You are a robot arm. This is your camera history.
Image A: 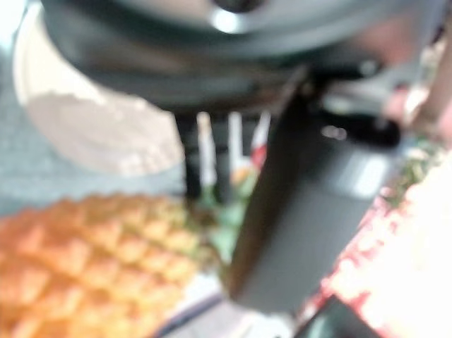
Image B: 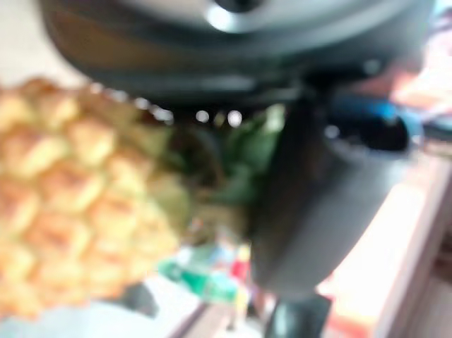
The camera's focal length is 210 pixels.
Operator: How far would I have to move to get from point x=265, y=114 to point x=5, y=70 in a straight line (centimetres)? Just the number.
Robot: 21.3
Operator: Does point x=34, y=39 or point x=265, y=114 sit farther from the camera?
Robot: point x=34, y=39
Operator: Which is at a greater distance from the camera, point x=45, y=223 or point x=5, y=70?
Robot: point x=5, y=70
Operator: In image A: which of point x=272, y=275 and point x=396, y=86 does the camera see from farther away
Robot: point x=272, y=275
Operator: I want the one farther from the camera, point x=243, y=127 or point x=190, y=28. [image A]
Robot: point x=243, y=127
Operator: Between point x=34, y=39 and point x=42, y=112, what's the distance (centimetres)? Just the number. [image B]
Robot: 16.2
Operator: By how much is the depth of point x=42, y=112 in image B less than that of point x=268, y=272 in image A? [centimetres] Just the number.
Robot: 2.0
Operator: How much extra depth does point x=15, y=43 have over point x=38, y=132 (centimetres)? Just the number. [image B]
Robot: 9.2
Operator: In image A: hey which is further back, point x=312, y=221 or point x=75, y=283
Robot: point x=75, y=283
